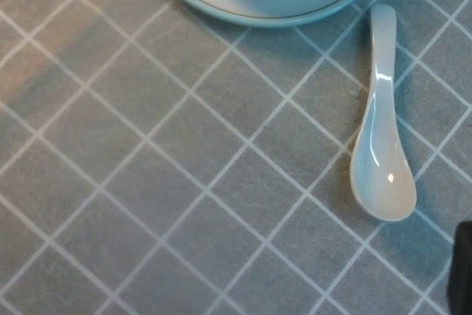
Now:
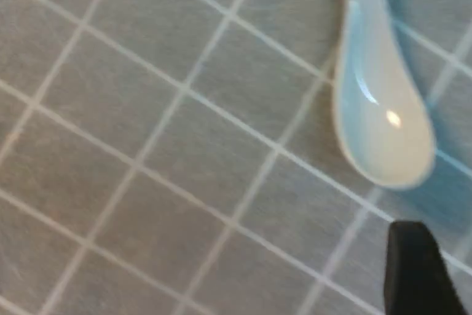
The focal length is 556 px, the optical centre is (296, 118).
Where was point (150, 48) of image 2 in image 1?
[230, 112]
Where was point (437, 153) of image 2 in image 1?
[418, 213]
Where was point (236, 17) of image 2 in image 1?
[291, 100]
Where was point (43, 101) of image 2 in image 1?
[153, 138]
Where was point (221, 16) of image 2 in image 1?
[281, 98]
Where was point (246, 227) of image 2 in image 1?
[276, 247]
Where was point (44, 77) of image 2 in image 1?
[157, 121]
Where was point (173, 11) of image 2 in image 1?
[249, 90]
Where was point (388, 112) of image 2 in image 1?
[388, 174]
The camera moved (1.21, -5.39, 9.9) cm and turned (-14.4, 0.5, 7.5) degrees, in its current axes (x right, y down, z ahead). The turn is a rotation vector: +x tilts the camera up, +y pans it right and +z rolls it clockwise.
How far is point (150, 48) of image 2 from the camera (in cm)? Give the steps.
In image 1: (230, 112)
Lens distortion: small
Corrected for the turn = (230, 112) rotated by (14.4, -0.5, -7.5) degrees = (213, -21)
Disparity in y = -21 - 48 = -69 px
Pixels from centre = -21 - 118 = -139 px
Depth = (focal length × move down - pixels from centre × move ahead) / disparity = (556 × (-5.39) - (-139) × 9.9) / (-69) = (-2996.84 - (-1376.1)) / (-69) = -1620.74 / (-69) = 23.5 cm
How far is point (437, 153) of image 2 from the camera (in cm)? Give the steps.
In image 1: (418, 213)
Lens distortion: small
Corrected for the turn = (418, 213) rotated by (14.4, -0.5, -7.5) degrees = (414, 56)
Disparity in y = 56 - 153 = -97 px
Pixels from centre = 56 - 118 = -62 px
Depth = (focal length × move down - pixels from centre × move ahead) / disparity = (556 × (-5.39) - (-62) × 9.9) / (-97) = (-2996.84 - (-613.8)) / (-97) = -2383.04 / (-97) = 24.6 cm
